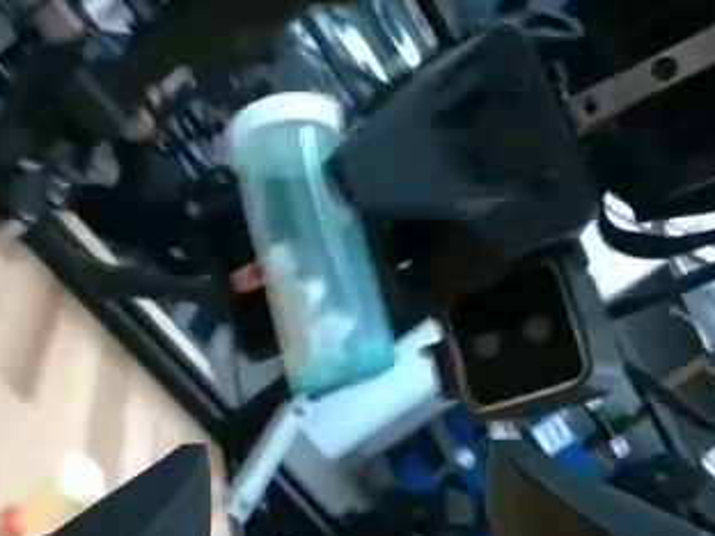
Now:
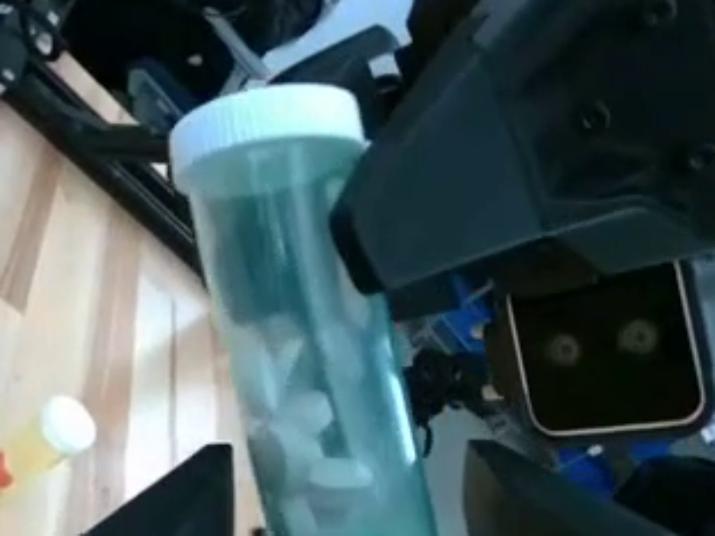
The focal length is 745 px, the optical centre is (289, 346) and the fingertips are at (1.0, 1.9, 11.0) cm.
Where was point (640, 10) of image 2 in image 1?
[506, 84]
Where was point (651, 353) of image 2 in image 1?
[548, 338]
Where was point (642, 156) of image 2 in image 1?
[516, 171]
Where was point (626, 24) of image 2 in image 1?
[504, 97]
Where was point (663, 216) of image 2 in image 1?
[532, 204]
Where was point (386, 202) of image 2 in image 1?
[359, 157]
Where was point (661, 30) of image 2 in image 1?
[521, 97]
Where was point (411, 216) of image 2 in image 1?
[374, 171]
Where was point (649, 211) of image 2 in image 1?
[523, 201]
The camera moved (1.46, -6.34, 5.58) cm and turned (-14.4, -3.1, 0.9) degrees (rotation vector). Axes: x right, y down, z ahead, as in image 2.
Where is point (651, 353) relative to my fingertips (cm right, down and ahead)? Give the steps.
Same point in image 1: (548, 338)
Lens distortion: small
Without the rotation = (548, 338) rotated by (14.4, 3.1, -0.9) degrees = (603, 139)
Disparity in y = 139 − 353 = -214 px
Pixels from centre = 139 − 346 = -207 px
Depth = (focal length × move down − pixels from centre × move ahead) / disparity = (745 × (-6.34) − (-207) × 5.58) / (-214) = (-4723.3 − (-1155.06)) / (-214) = -3568.24 / (-214) = 16.7 cm
Right of the camera = (x − centre x) × depth / focal length = (651 − 289) × 16.7 / 745 = 8.1 cm
Down from the camera = (y − centre y) × depth / focal length = (353 − 346) × 16.7 / 745 = 0.2 cm
From the fingertips = (right, down, depth) − fingertips = (8.1, 0.2, 16.7) − (1.0, 1.9, 11.0) = (7.1, -1.7, 5.7) cm
Is that point where the fingertips would close? no
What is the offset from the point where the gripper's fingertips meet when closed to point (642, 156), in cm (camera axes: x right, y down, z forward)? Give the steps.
Same point in image 1: (516, 171)
Lens distortion: small
Without the rotation = (516, 171) rotated by (14.4, 3.1, -0.9) degrees = (582, -54)
Disparity in y = -54 − 156 = -210 px
Pixels from centre = -54 − 346 = -400 px
Depth = (focal length × move down − pixels from centre × move ahead) / disparity = (745 × (-6.34) − (-400) × 5.58) / (-210) = (-4723.3 − (-2232)) / (-210) = -2491.3 / (-210) = 11.9 cm
Right of the camera = (x − centre x) × depth / focal length = (642 − 289) × 11.9 / 745 = 5.6 cm
Down from the camera = (y − centre y) × depth / focal length = (156 − 346) × 11.9 / 745 = -3.0 cm
From the fingertips = (right, down, depth) − fingertips = (5.6, -3.0, 11.9) − (1.0, 1.9, 11.0) = (4.6, -4.9, 0.9) cm
Is that point where the fingertips would close? no
